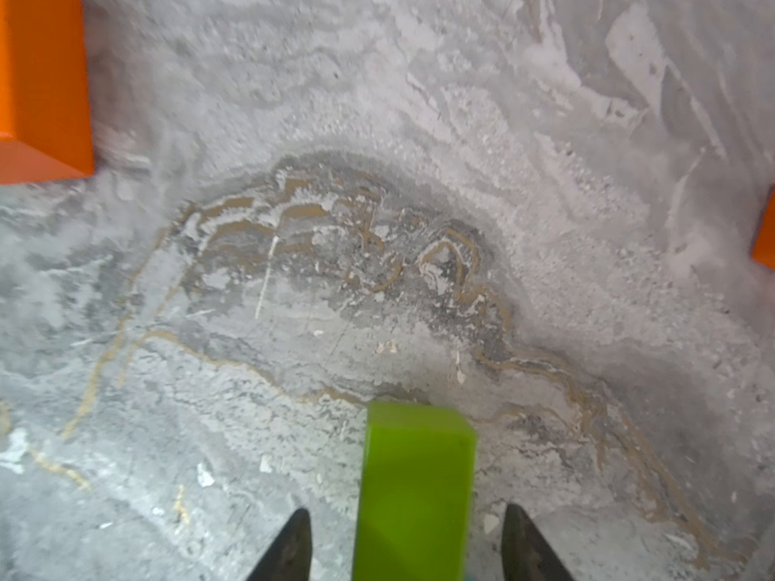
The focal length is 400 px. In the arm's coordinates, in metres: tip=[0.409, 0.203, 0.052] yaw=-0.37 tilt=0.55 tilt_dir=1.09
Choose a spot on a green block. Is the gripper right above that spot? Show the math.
Green block: pixel (408, 575)
Where the gripper would land: (411, 513)
Offset right in the picture ~ -0.001 m
Offset up in the picture ~ -0.014 m
Picture right, in the arm's axes = (cos(yaw), sin(yaw)) = (cos(-0.37), sin(-0.37)) = (0.932, -0.362)
Picture up, in the arm's axes = (-sin(yaw), cos(yaw)) = (0.362, 0.932)
Move = offset right * picture right + offset up * picture up = -0.001 * (0.932, -0.362) + (-0.014) * (0.362, 0.932) = (-0.006, -0.013) m
Goal = tip + move = (0.409, 0.203) + (-0.006, -0.013) = (0.403, 0.190) m
Distance to move = sqrt((-0.006)**2 + (-0.013)**2) = 0.014 m
Lined up (within 0.02 m)? 0.014 < 0.02, so yes
